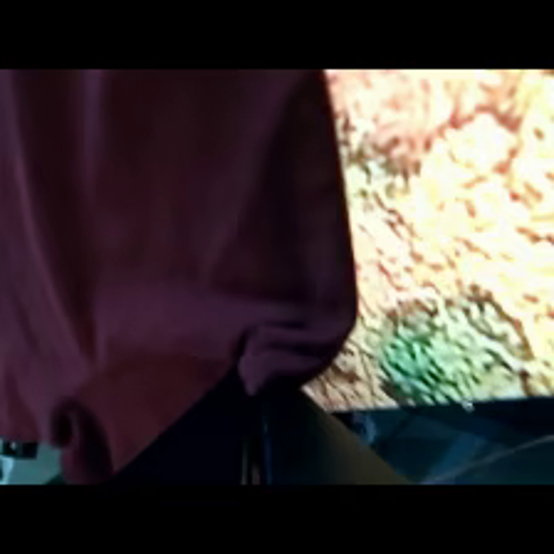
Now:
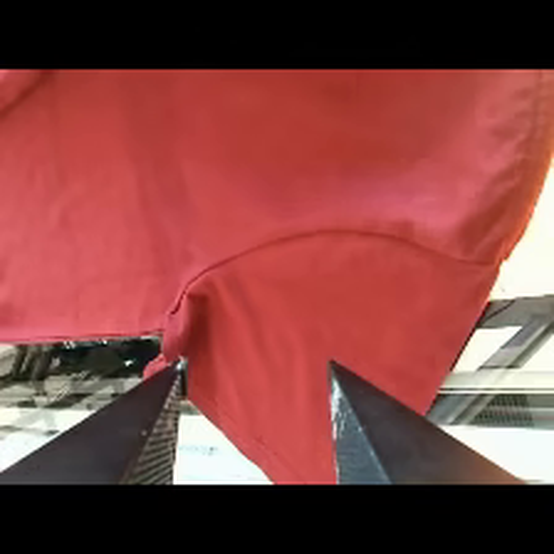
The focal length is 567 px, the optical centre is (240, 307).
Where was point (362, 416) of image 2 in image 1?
on the gripper
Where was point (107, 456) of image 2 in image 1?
on the gripper
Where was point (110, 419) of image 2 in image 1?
on the gripper
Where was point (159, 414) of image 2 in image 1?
on the gripper
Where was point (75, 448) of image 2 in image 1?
on the gripper
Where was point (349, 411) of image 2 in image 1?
on the gripper
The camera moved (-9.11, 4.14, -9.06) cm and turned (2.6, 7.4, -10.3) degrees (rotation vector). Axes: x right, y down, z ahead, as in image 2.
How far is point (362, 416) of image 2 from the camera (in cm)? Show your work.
In image 1: it moves with the camera, so can't triangulate
Depth ≈ 12.7 cm
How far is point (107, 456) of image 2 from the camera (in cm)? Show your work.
In image 1: it moves with the camera, so can't triangulate
Depth ≈ 10.7 cm
